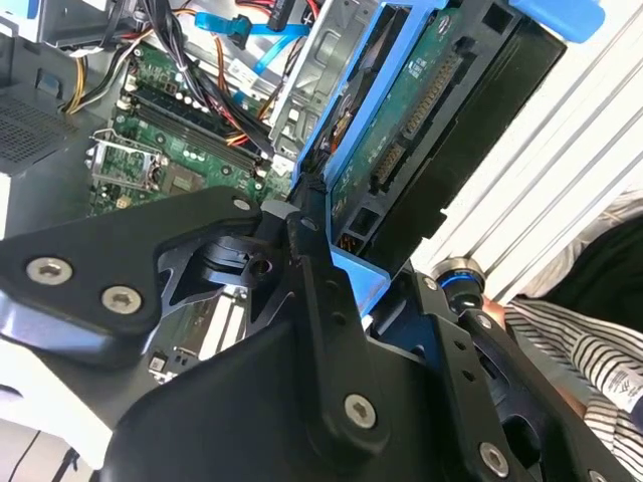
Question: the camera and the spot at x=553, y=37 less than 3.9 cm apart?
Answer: no

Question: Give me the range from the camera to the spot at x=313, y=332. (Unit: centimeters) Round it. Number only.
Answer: 7

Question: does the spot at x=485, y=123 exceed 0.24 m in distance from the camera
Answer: no

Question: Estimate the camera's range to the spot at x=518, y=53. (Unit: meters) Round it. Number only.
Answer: 0.10

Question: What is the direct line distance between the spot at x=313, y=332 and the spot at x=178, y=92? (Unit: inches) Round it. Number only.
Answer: 15

